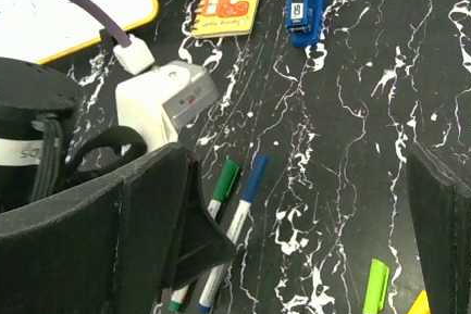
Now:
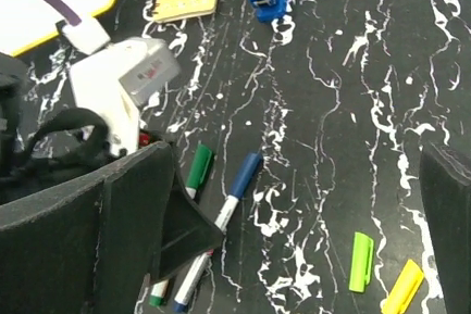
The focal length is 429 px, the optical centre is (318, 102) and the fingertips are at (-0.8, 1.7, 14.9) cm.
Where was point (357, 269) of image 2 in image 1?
[371, 295]
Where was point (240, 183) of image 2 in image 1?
[264, 200]
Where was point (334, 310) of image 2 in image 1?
out of view
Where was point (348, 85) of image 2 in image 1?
[375, 116]
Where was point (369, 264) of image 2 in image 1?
[383, 291]
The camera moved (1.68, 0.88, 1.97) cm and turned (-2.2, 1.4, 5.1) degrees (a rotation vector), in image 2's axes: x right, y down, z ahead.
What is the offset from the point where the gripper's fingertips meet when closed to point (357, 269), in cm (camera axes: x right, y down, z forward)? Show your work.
Match in image 1: (371, 295)
Lens distortion: small
Corrected for the turn = (371, 295) rotated by (2.2, -1.4, -5.1) degrees = (376, 270)
Parallax in x = 376 - 357 = 19 px
Pixels from centre = 376 - 318 = 58 px
Depth = (focal length * move right - pixels from centre * move ahead) / parallax = (429 * 1.68 - 58 * 1.97) / 19 = (720.72 - 114.26) / 19 = 606.46 / 19 = 31.9 cm
Right of the camera = (x - centre x) * depth / focal length = (357 - 318) * 31.9 / 429 = 2.9 cm
Down from the camera = (y - centre y) * depth / focal length = (269 - 102) * 31.9 / 429 = 12.4 cm
Offset = (right, down, depth) - fingertips = (2.9, 12.4, 31.9) - (-0.8, 1.7, 14.9) = (3.7, 10.7, 17.0) cm
Would the fingertips close on that exact spot? no
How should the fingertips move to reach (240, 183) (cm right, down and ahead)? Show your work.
Match in image 1: (264, 200)
Lens distortion: small
Corrected for the turn = (264, 200) rotated by (2.2, -1.4, -5.1) degrees = (262, 188)
Parallax in x = 262 - 240 = 22 px
Pixels from centre = 262 - 318 = -56 px
Depth = (focal length * move right - pixels from centre * move ahead) / parallax = (429 * 1.68 - (-56) * 1.97) / 22 = (720.72 - (-110.32)) / 22 = 831.04 / 22 = 37.8 cm
Right of the camera = (x - centre x) * depth / focal length = (240 - 318) * 37.8 / 429 = -6.9 cm
Down from the camera = (y - centre y) * depth / focal length = (183 - 102) * 37.8 / 429 = 7.1 cm
Offset = (right, down, depth) - fingertips = (-6.9, 7.1, 37.8) - (-0.8, 1.7, 14.9) = (-6.1, 5.4, 22.9) cm
Would the fingertips close on that exact spot? no
